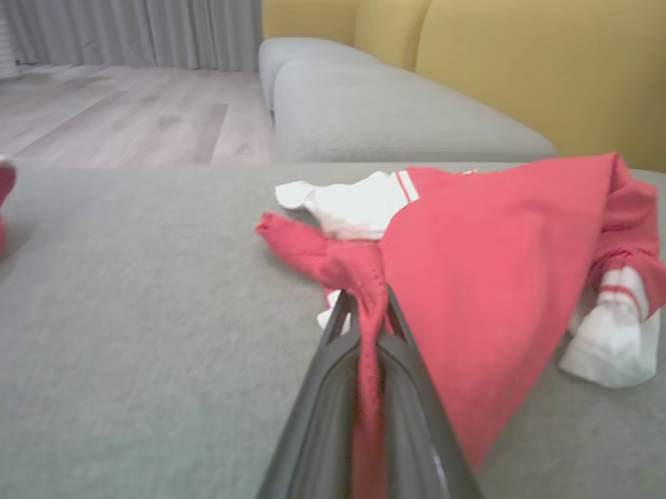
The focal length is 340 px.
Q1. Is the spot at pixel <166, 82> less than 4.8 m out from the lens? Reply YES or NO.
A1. YES

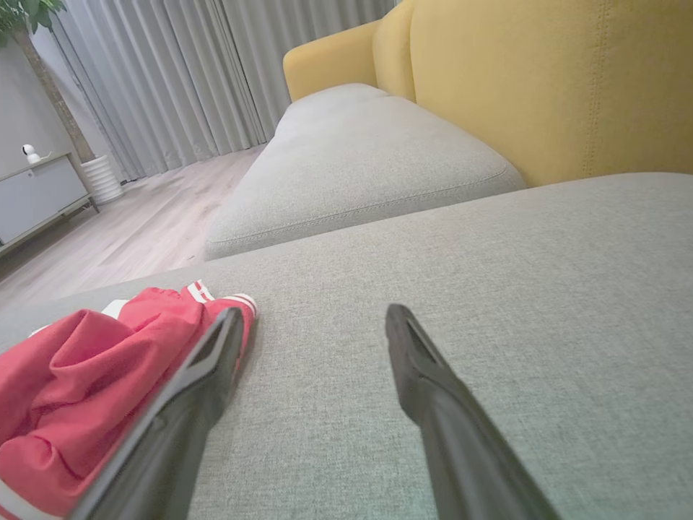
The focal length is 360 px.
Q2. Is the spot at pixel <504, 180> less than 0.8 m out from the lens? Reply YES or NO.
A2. YES

